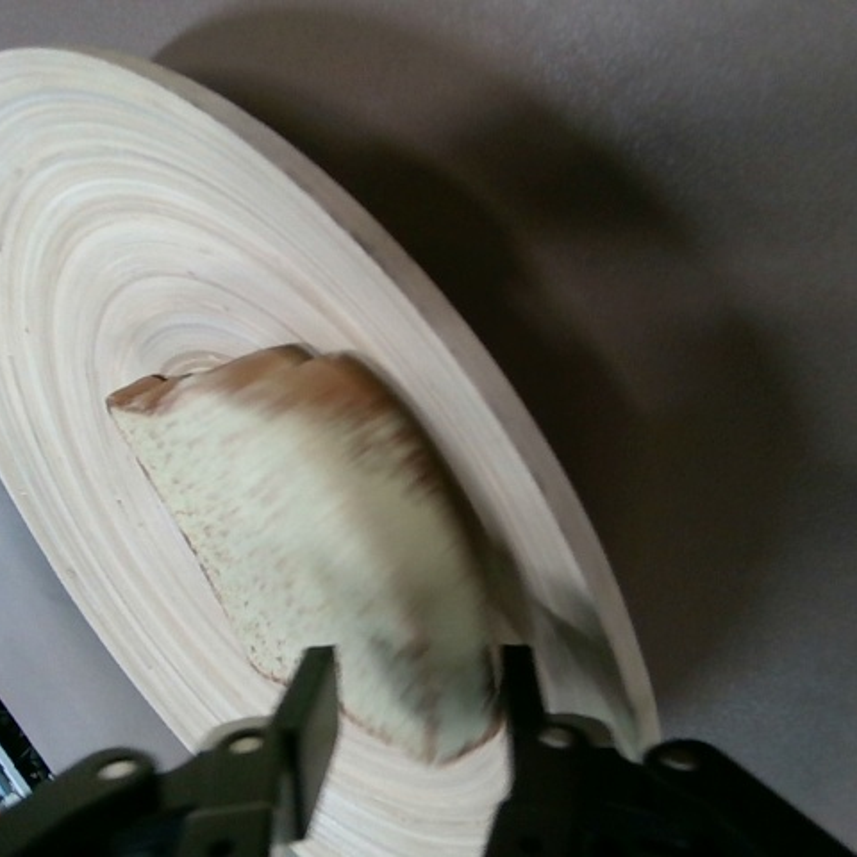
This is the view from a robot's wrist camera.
Which way is the slice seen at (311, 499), left or right of the gripper jaws? Answer in a sentence.
To bring the tool in line with the slice, nudge it left.
wrist cam: the slice above or below the jaws' center line, how far
Answer in a sentence.
According to the wrist camera, the slice sits relative to the claw's center line at 4.8 cm up.
